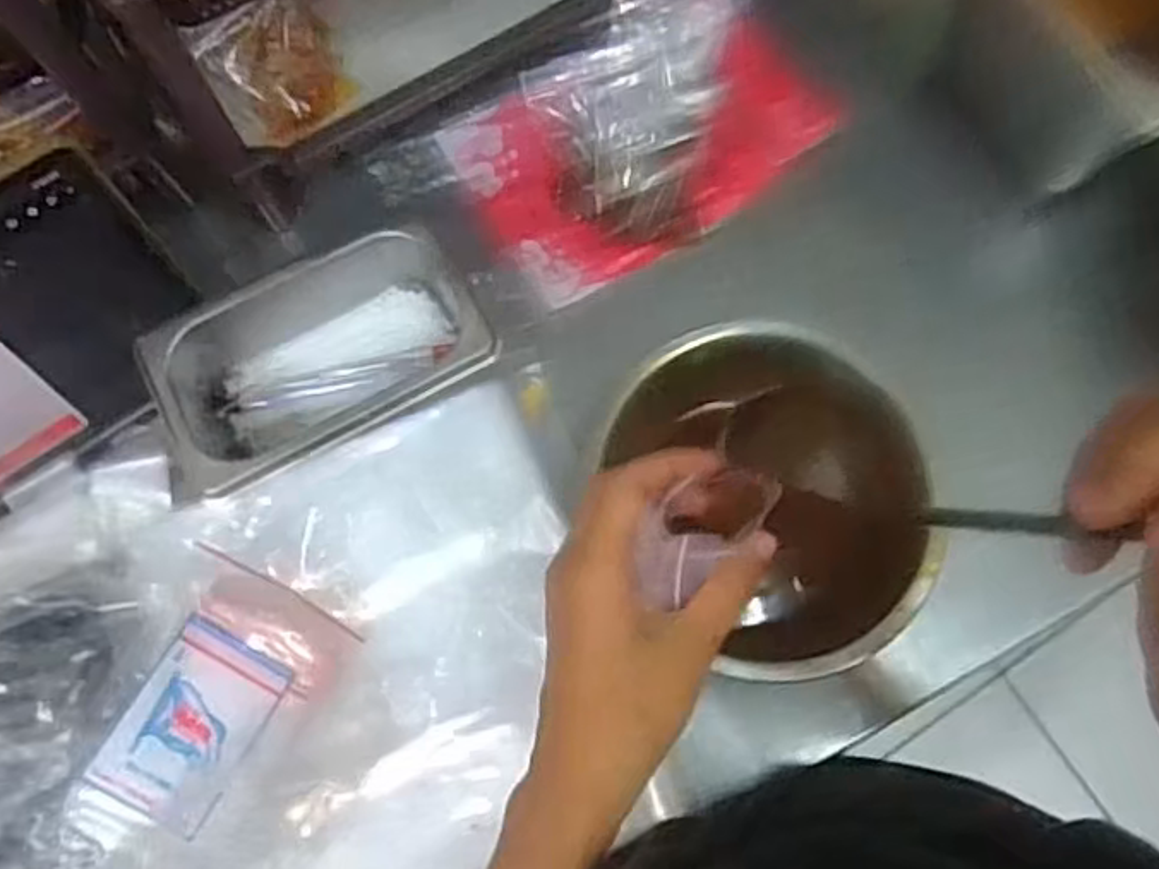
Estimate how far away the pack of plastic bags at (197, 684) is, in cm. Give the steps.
Opposite edges: (254, 567), (106, 854)
Physical size ≈ 15.8 cm
Size in the image = √((254 − 106)² + (854 − 567)²) = 323 px
Focal length ≈ 990 px
Depth = focal length × physical size ÷ size in the image = 990 × 15.8 ÷ 323 = 48.4 cm
